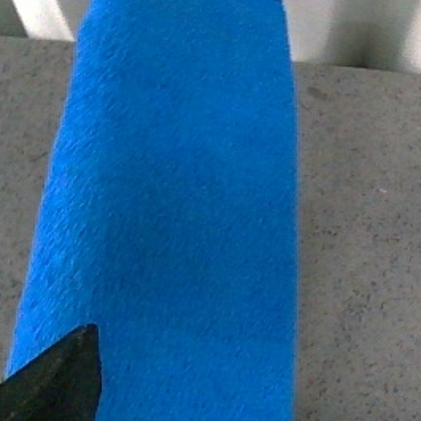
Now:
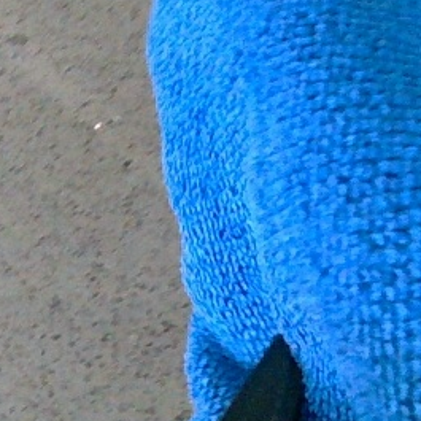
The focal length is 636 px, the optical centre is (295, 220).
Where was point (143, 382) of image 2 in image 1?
out of view
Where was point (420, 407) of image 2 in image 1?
moved
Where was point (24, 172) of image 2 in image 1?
out of view
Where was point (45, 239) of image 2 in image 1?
out of view
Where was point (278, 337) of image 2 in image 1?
on the gripper
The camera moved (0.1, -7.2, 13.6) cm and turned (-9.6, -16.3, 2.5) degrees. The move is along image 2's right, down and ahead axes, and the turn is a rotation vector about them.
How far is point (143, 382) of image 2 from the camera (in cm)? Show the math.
Match in image 1: out of view, so can't triangulate
Depth ≈ 26.8 cm
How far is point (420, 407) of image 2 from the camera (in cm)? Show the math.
Match in image 1: it moved, so can't triangulate
Depth ≈ 6.4 cm
